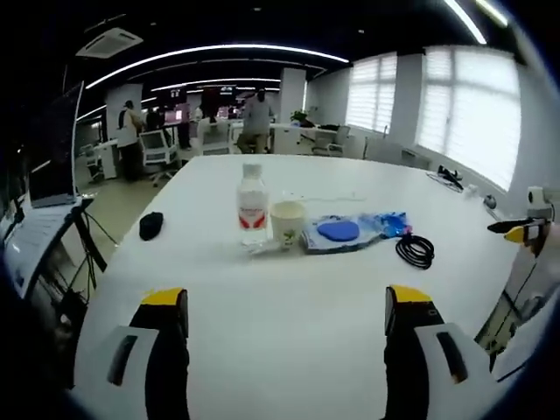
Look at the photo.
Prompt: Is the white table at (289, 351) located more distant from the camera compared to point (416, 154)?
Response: no

